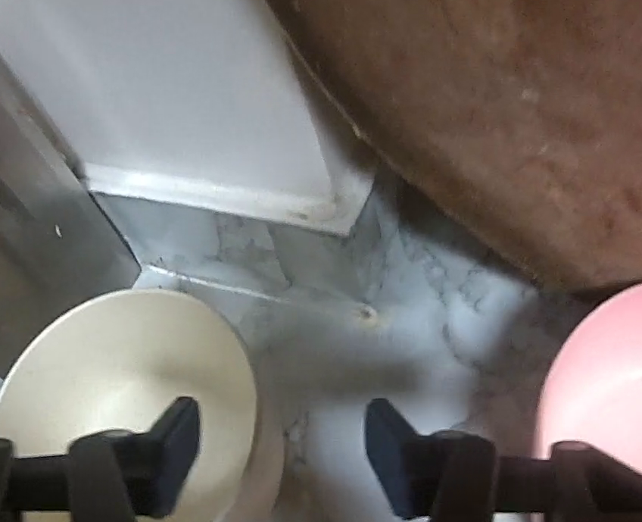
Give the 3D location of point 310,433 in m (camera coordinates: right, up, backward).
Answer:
(-0.004, -0.071, -0.226)

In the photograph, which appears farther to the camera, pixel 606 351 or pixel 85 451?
pixel 606 351

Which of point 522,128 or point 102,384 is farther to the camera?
point 102,384

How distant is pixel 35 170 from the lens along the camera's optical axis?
225 mm

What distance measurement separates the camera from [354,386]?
0.771 ft

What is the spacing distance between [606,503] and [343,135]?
6.22 inches

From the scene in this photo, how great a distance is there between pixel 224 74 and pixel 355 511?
16.8 centimetres

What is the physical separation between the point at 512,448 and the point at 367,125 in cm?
13.6

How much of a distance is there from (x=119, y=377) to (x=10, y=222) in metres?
0.084

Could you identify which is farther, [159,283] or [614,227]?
[159,283]

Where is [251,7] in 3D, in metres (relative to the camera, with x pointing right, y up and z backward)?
(-0.019, 0.074, -0.152)

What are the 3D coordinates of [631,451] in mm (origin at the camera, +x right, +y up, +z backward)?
(123, -73, -188)

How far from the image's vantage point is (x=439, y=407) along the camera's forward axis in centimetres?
22.1

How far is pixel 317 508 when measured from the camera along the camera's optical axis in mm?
206

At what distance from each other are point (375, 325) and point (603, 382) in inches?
4.05

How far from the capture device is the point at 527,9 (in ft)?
0.357

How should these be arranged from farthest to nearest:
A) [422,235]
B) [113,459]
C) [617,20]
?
[422,235] > [617,20] > [113,459]

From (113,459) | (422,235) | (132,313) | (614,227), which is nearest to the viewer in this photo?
(113,459)

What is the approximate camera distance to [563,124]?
5.28 inches

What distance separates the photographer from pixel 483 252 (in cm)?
25.9

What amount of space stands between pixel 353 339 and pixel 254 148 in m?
0.095

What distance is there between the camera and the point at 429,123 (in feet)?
0.485

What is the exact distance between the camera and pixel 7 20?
0.616ft
